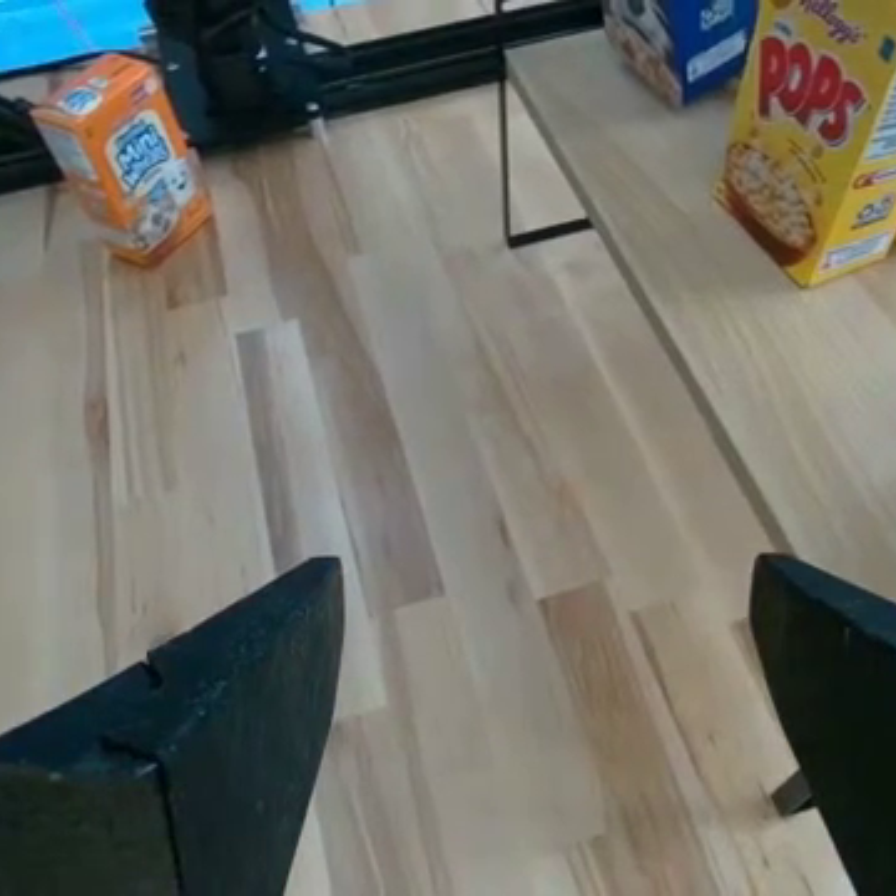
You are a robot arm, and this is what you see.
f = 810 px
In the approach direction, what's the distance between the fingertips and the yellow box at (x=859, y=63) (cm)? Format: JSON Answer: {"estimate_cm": 21.1}
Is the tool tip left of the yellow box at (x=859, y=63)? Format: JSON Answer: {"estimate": true}
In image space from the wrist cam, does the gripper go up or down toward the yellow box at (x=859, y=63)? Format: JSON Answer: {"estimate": "up"}
